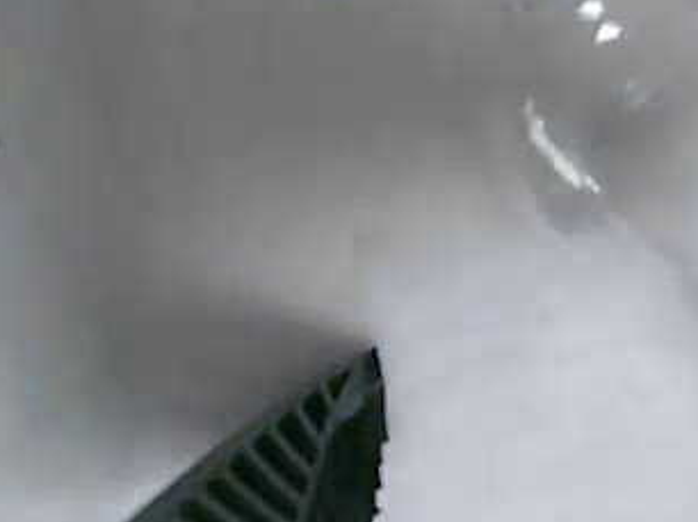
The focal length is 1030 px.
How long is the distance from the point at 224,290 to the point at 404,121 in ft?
0.094

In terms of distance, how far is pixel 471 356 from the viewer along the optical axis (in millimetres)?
131

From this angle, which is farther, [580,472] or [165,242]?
[580,472]

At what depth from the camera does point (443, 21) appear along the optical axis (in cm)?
12.1

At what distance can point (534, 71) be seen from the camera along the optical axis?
12.7cm

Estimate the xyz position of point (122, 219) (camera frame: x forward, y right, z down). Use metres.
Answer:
(0.113, -0.024, -0.004)

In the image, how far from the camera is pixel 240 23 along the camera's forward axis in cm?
11.3

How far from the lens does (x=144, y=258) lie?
115mm

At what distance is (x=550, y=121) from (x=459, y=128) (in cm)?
1.3

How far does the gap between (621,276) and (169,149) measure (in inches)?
2.48

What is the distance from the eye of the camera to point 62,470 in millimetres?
116

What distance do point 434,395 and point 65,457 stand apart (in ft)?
0.143

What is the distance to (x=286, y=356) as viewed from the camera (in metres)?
0.122

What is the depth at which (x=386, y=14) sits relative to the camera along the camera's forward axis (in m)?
0.118

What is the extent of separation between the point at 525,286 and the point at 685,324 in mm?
28

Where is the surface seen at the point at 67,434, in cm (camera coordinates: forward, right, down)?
(11.5, -3.0, 1.9)

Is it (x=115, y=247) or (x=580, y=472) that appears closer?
(x=115, y=247)

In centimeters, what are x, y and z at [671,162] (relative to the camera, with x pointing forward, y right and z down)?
(13.7, 4.4, -1.3)

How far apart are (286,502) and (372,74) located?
4.9 centimetres

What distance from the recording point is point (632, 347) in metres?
0.140
